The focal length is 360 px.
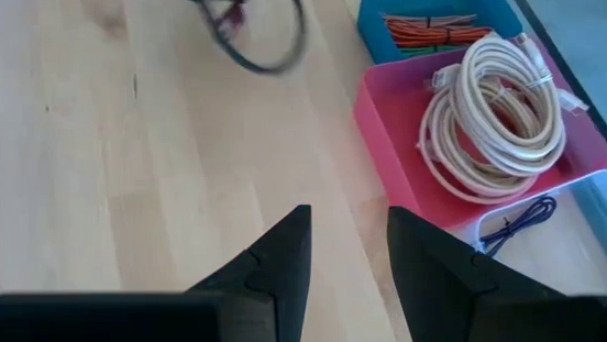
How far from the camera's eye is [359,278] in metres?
0.369

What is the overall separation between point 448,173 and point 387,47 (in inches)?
6.46

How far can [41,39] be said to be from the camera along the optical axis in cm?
41.1

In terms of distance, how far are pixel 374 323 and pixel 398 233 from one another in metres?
0.299

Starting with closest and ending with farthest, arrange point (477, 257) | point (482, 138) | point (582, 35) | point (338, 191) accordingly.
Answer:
point (477, 257)
point (482, 138)
point (338, 191)
point (582, 35)

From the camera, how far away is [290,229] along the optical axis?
86mm

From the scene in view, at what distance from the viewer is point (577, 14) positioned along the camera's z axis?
1.838 m

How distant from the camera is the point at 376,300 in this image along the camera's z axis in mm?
363

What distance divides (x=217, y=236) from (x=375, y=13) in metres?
0.318

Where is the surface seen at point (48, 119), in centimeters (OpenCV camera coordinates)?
(-26.6, -5.4, 38.2)

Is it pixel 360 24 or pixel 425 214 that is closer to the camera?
pixel 425 214

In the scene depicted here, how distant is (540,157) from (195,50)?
406 mm

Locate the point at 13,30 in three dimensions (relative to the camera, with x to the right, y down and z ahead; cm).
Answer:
(-32.5, -15.8, 40.9)

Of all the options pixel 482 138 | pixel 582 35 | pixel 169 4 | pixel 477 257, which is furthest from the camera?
pixel 582 35

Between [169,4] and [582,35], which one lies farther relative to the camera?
[582,35]

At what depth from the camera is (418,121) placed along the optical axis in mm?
437

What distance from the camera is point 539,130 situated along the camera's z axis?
0.390 meters

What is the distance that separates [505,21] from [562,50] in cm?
171.4

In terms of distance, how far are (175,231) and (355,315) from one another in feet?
0.647

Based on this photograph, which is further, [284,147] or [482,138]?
[284,147]

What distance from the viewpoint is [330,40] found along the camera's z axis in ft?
1.532

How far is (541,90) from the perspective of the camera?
39.5 centimetres

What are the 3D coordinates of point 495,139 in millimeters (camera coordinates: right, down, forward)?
(190, -32, 341)
